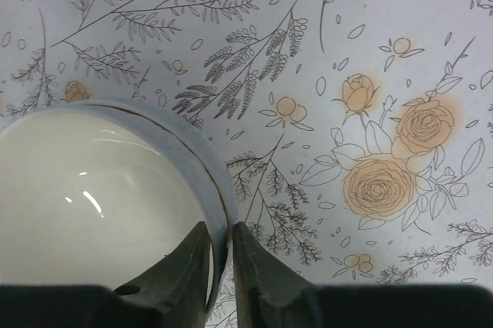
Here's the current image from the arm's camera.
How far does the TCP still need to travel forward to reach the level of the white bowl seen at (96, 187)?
3 centimeters

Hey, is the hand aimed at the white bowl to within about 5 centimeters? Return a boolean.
false

